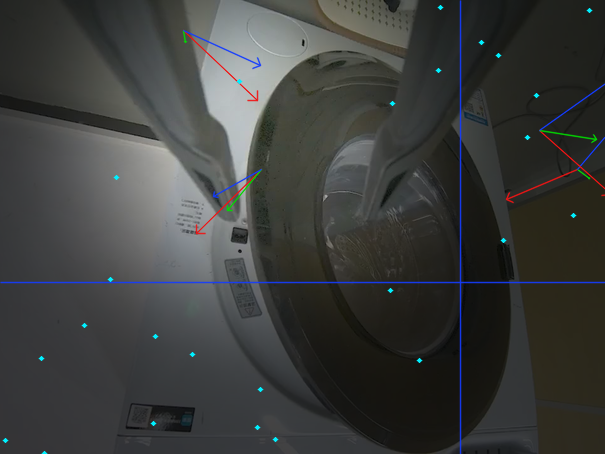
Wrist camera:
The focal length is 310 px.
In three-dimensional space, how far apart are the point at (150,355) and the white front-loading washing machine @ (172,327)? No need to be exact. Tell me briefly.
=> About 4cm apart.
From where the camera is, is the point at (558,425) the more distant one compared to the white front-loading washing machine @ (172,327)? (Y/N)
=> Y
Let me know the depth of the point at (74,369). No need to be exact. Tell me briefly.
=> Maybe 73cm.
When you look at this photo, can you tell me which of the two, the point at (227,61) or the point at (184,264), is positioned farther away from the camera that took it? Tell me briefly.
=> The point at (227,61), by depth.
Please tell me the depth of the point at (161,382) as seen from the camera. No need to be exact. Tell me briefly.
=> Maybe 34cm.
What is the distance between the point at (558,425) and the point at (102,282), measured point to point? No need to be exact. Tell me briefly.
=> About 139cm apart.
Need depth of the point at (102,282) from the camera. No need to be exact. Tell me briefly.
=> The depth is 81cm.
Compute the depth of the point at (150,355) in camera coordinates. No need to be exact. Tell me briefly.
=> About 34cm from the camera.
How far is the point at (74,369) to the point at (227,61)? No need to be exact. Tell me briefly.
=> Estimated: 78cm.
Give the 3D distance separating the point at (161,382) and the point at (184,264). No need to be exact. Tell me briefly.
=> I'd say 13cm.
